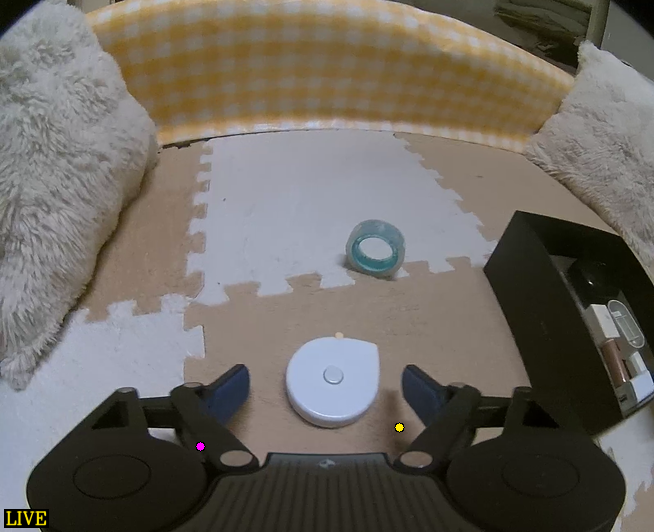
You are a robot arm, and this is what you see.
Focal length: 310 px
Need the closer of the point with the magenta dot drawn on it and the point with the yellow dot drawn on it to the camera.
The point with the magenta dot drawn on it
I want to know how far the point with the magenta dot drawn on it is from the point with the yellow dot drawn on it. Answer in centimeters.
12.9 cm
